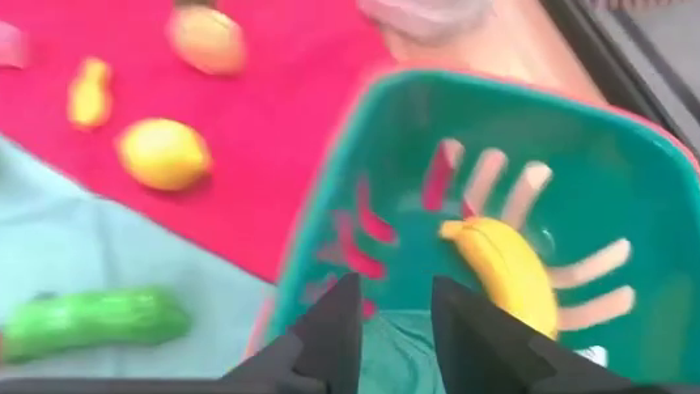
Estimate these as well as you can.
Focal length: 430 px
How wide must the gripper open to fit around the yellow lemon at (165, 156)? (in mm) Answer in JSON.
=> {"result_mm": 50}
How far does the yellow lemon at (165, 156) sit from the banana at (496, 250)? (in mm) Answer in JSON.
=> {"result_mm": 200}
